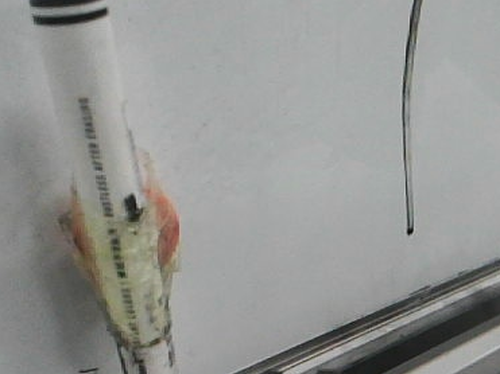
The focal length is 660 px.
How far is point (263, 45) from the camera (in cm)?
18.7
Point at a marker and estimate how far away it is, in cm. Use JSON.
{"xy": [113, 209], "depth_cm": 15.3}
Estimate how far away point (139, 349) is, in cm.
17.3
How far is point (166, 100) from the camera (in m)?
0.176
